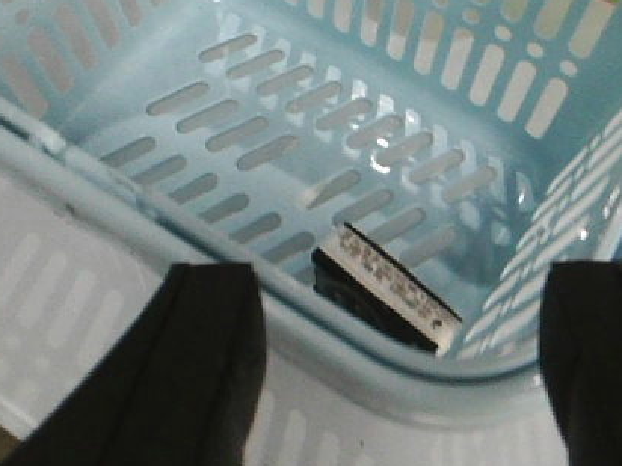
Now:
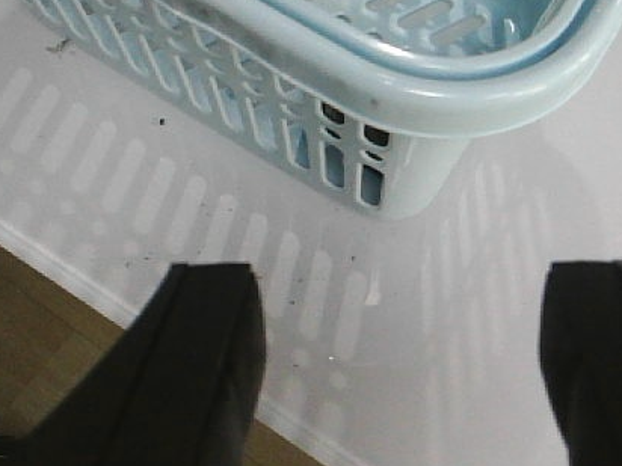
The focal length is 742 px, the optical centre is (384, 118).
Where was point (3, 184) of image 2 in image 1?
[9, 363]
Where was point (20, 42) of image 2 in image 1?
[30, 204]
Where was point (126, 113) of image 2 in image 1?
[133, 282]
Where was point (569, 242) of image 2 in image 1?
hidden
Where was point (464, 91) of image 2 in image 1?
[473, 408]
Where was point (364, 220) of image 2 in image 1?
hidden
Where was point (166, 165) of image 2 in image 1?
hidden
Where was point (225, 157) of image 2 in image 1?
hidden
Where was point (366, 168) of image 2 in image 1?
hidden
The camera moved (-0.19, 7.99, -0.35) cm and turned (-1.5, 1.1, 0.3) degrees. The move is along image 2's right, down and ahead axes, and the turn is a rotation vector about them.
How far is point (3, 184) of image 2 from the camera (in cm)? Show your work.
Match in image 1: (9, 363)
Lens distortion: small
Corrected for the turn = (9, 363) rotated by (1.5, -1.1, -0.3) degrees = (-5, 346)
Shift in y = 346 - 184 = 162 px
Pixels from centre = 346 - 118 = 228 px
Depth = (focal length · move down - pixels from centre · move ahead) / shift = (742 · 7.99 - 228 · (-0.35)) / 162 = (5928.58 - (-79.8)) / 162 = 6008.38 / 162 = 37.1 cm
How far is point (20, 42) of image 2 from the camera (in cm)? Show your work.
Match in image 1: (30, 204)
Lens distortion: small
Corrected for the turn = (30, 204) rotated by (1.5, -1.1, -0.3) degrees = (14, 187)
Shift in y = 187 - 42 = 145 px
Pixels from centre = 187 - 118 = 69 px
Depth = (focal length · move down - pixels from centre · move ahead) / shift = (742 · 7.99 - 69 · (-0.35)) / 145 = (5928.58 - (-24.15)) / 145 = 5952.73 / 145 = 41.1 cm
